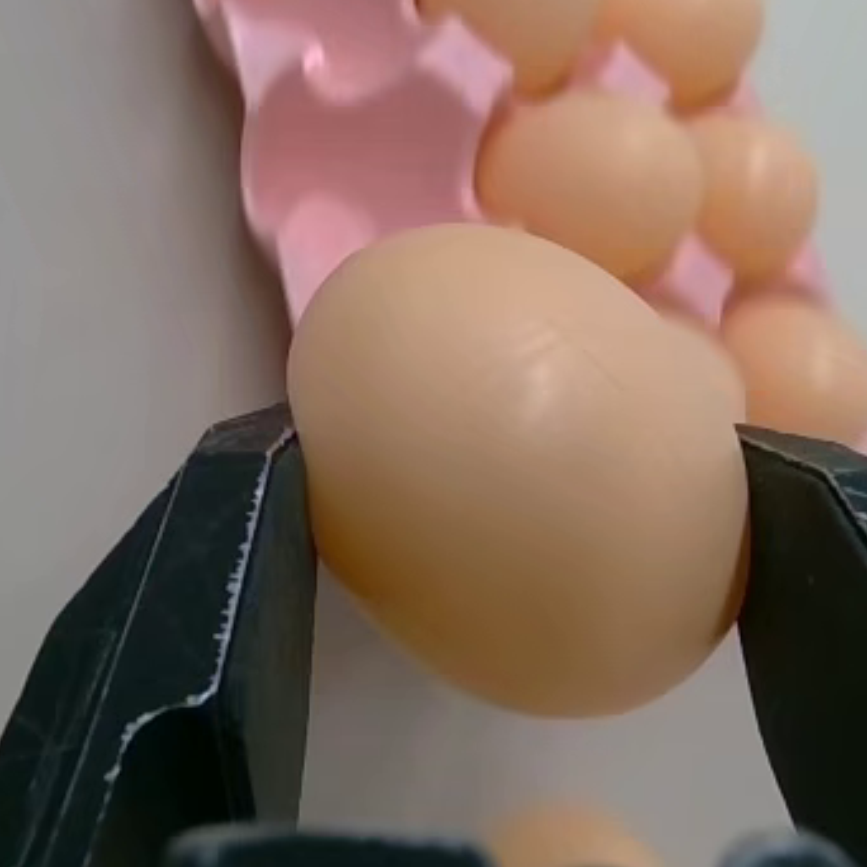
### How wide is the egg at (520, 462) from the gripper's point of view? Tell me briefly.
Roughly 3.9 cm.

